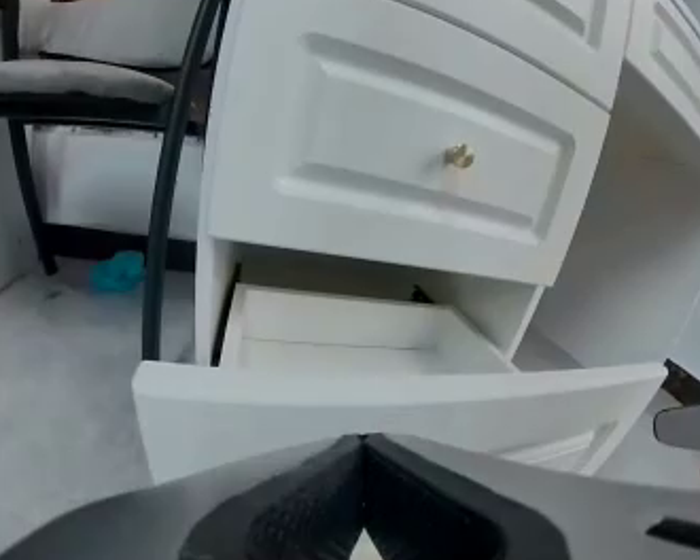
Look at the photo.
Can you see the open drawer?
Yes.
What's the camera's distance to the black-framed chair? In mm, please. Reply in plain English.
About 251 mm.
